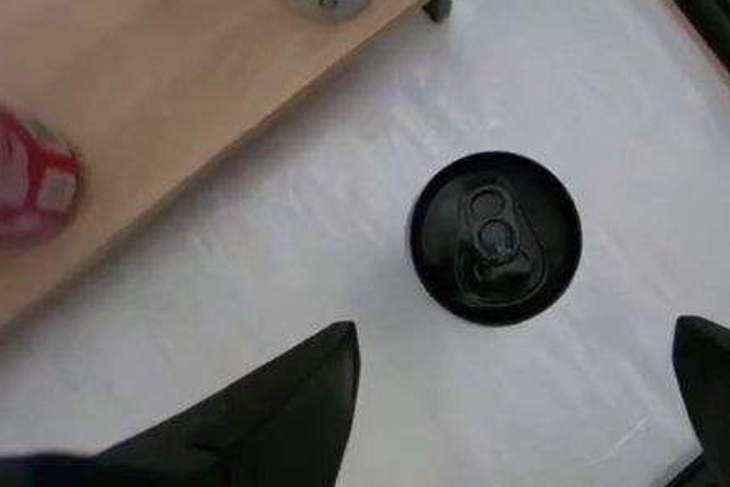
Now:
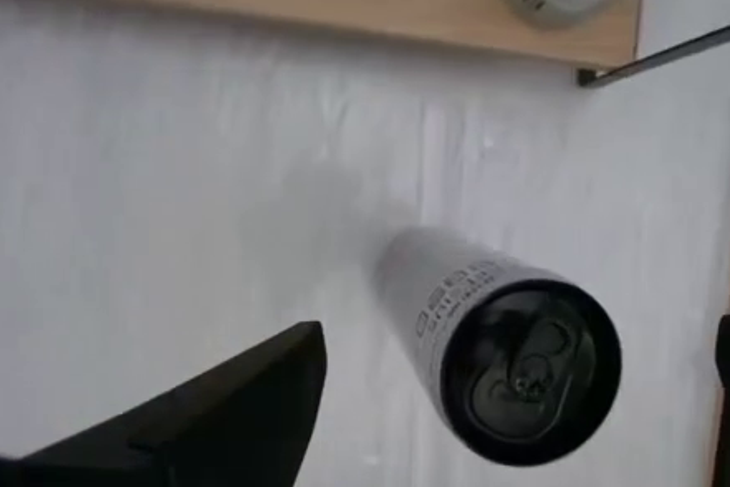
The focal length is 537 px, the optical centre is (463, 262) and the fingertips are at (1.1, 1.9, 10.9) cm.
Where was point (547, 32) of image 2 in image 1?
[362, 13]
